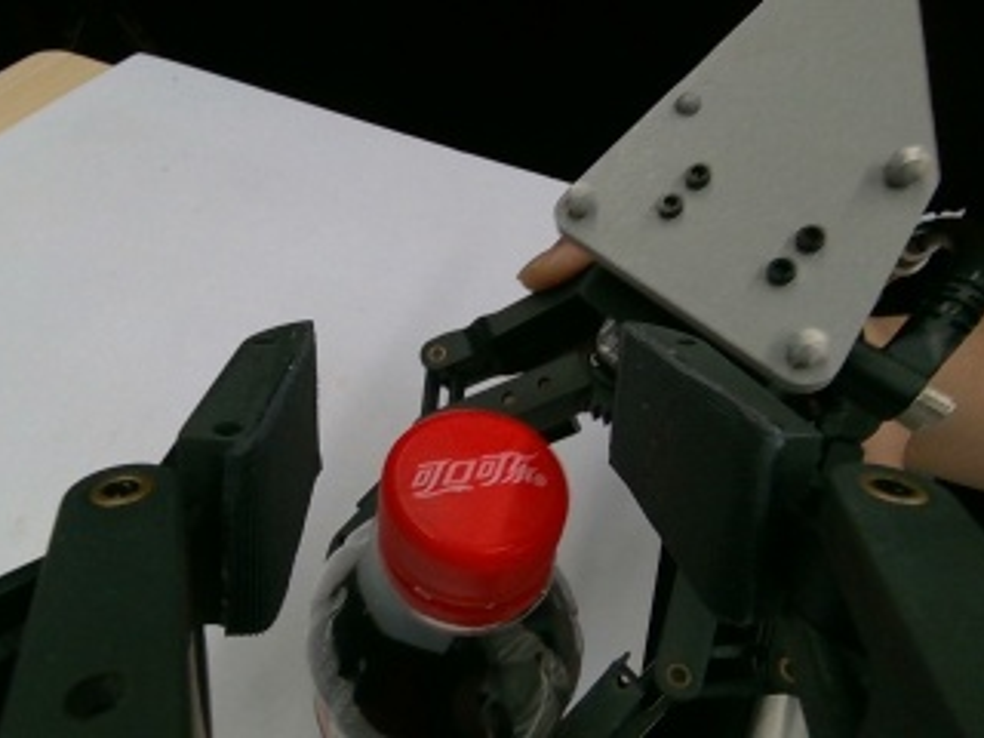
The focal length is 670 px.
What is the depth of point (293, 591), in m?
0.29
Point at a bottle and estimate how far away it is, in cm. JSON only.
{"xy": [444, 638], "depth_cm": 13.2}
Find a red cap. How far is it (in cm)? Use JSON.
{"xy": [472, 484], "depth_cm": 10.9}
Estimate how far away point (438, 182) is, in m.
0.50
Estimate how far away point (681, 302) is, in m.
0.13
